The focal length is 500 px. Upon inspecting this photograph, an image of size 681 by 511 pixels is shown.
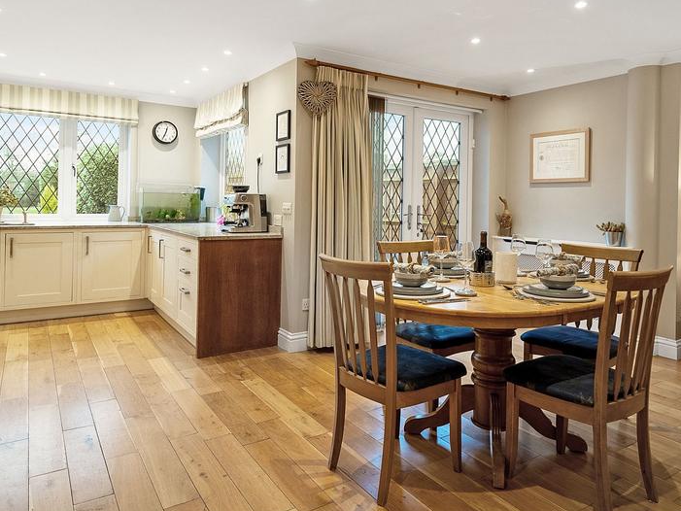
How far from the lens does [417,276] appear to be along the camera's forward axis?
2.29m

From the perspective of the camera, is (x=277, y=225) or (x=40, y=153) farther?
(x=40, y=153)

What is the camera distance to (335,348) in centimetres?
217

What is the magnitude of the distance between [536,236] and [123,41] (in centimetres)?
410

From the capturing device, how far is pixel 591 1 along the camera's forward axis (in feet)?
9.06

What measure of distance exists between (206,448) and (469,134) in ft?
12.9

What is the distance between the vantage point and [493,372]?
2539 mm

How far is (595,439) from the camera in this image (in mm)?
1889

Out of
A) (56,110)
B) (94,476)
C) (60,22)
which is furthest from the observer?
(56,110)

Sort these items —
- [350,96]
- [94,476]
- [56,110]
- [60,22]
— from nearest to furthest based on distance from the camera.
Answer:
[94,476] → [60,22] → [350,96] → [56,110]

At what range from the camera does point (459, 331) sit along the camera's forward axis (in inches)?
105

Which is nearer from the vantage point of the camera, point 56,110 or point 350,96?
point 350,96

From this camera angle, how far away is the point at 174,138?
577 centimetres

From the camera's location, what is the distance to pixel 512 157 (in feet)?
16.7

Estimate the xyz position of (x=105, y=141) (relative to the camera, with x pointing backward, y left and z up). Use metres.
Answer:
(-5.46, 2.64, 1.29)

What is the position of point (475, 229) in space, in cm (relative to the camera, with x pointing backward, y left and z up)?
(-518, -142, 28)

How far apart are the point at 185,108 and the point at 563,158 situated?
425 centimetres

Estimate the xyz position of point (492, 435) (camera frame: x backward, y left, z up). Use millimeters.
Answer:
(-2499, -737, -864)

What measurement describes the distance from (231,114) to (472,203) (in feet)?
8.62

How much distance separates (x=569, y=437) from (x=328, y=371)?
160 cm

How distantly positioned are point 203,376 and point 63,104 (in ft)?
11.4

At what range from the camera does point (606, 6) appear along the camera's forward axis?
9.30 feet

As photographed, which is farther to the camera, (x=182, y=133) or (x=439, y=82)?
(x=182, y=133)
